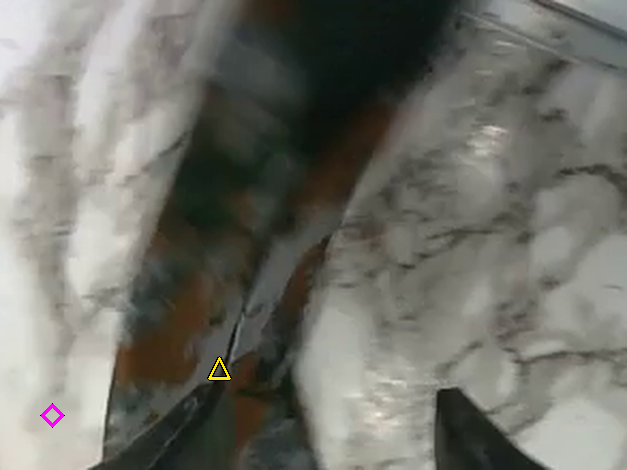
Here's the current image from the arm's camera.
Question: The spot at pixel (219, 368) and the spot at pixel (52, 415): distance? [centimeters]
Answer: 6.4

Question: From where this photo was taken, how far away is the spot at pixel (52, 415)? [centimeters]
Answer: 24.1

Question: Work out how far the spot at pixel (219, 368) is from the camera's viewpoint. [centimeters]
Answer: 20.7

